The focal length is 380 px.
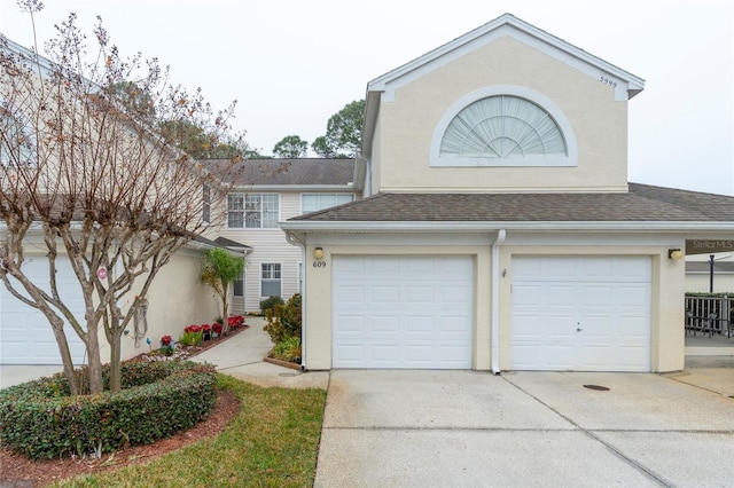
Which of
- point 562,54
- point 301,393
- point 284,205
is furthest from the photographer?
point 284,205

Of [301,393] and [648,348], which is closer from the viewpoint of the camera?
[301,393]

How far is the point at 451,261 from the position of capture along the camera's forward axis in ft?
24.9

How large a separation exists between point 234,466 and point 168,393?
4.07ft

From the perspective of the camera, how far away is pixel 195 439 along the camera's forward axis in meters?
4.27

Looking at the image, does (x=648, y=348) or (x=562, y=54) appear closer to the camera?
(x=648, y=348)

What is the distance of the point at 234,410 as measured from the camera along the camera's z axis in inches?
203

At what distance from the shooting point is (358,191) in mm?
16328

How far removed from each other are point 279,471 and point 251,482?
0.30 metres

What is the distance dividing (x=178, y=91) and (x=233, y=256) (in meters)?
8.81

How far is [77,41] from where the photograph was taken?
4871 mm

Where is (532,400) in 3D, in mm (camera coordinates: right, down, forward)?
(2518, 2379, 5762)

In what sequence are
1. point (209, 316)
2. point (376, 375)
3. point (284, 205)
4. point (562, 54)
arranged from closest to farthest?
point (376, 375) → point (562, 54) → point (209, 316) → point (284, 205)

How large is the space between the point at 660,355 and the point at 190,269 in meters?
11.8

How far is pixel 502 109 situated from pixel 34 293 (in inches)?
362

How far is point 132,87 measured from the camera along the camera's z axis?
17.8 ft

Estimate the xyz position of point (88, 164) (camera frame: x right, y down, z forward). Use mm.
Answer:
(-3673, -1053, 5008)

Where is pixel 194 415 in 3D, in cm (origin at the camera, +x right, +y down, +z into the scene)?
(-208, 206, 456)

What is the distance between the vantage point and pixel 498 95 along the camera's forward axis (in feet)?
29.2

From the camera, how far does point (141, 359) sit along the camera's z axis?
27.1ft

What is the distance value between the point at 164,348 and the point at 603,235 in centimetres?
991

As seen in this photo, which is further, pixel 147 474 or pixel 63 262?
pixel 63 262

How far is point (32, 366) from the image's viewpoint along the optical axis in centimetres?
784
